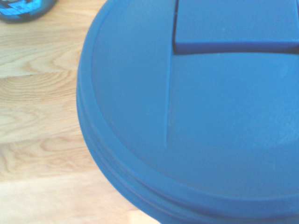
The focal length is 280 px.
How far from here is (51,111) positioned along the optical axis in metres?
0.38

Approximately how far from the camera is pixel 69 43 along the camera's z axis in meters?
0.43

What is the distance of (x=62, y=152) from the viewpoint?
35.7 centimetres

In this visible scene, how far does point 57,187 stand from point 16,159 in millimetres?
67

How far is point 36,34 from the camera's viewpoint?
1.467 ft

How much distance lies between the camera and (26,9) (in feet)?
1.42

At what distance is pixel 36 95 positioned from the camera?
39.7 centimetres

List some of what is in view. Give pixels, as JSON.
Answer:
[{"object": "blue lid", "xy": [196, 106]}]

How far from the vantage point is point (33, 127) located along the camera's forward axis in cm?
37.6

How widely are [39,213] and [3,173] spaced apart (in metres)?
0.07

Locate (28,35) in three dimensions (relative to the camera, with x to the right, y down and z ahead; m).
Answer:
(-0.191, -0.116, 0.447)

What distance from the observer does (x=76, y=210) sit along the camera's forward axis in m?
0.33

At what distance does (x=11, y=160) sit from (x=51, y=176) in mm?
58

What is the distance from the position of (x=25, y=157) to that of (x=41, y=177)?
3.6 centimetres

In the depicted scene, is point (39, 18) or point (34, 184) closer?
point (34, 184)

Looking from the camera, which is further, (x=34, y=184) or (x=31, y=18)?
(x=31, y=18)

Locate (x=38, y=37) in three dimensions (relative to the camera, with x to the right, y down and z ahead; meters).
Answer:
(-0.174, -0.113, 0.445)
